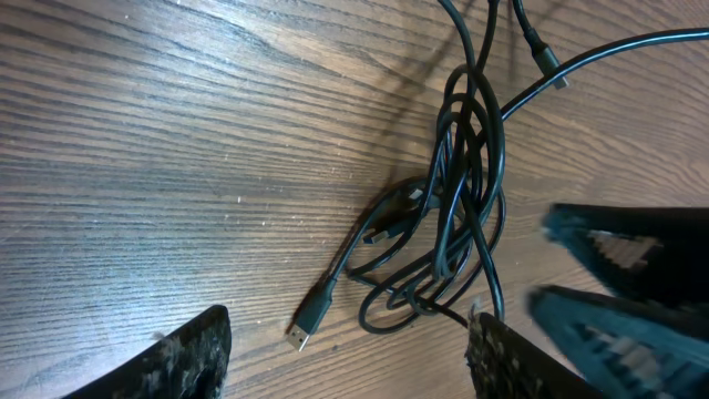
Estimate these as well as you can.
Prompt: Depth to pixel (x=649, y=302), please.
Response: About 18.8 cm.

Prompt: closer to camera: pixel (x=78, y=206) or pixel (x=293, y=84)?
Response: Pixel (x=78, y=206).

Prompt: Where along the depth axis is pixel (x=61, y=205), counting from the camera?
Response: About 14.2 cm.

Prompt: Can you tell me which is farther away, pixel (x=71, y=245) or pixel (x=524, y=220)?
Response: Pixel (x=524, y=220).

